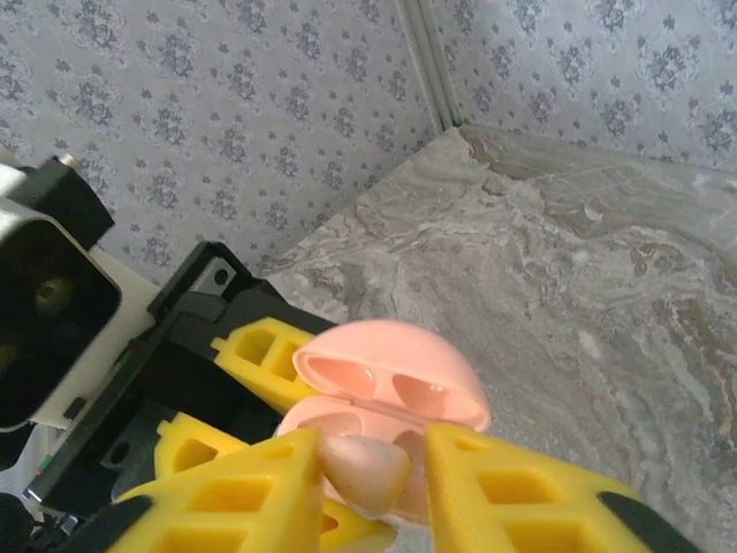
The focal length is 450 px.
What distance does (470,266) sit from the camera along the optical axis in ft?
1.71

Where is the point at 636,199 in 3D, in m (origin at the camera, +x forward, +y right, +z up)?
(0.496, 0.296, 0.086)

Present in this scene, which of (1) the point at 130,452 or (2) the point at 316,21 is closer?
(1) the point at 130,452

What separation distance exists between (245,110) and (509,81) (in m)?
0.39

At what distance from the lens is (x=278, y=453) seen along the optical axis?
0.08 meters

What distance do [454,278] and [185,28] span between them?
45.2 cm

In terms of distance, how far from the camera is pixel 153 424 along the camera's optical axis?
0.406 ft

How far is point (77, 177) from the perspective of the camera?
111mm

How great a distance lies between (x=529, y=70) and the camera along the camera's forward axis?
62.4cm

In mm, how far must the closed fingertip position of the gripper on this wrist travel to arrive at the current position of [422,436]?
13

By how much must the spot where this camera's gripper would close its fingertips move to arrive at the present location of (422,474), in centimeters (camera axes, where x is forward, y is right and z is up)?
(0.4, 1.0, -0.7)

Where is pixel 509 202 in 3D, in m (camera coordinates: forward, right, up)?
(0.577, 0.179, 0.096)

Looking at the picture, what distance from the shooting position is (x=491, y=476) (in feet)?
0.23

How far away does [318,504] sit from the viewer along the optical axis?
0.09m

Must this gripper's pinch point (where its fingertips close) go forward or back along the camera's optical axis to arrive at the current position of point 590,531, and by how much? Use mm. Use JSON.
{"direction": "back", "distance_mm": 37}

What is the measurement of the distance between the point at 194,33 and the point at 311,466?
2.059 feet

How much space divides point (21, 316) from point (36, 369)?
0.051 feet

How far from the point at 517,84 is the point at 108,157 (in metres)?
0.57

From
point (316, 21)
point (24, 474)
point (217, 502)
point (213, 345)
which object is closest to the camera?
point (217, 502)

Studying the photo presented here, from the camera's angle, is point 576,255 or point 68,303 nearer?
point 68,303

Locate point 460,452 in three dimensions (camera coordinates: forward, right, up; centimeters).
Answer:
(7.7, 1.5, -3.0)

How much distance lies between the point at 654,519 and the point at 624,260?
0.45 meters

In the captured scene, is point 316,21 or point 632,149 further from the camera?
point 316,21

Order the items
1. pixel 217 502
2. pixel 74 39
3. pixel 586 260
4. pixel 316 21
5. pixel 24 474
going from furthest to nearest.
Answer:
1. pixel 316 21
2. pixel 24 474
3. pixel 74 39
4. pixel 586 260
5. pixel 217 502

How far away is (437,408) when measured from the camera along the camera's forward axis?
10.2 centimetres

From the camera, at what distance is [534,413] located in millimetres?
371

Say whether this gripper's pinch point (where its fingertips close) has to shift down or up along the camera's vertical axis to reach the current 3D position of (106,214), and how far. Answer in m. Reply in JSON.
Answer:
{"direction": "up", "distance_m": 0.052}
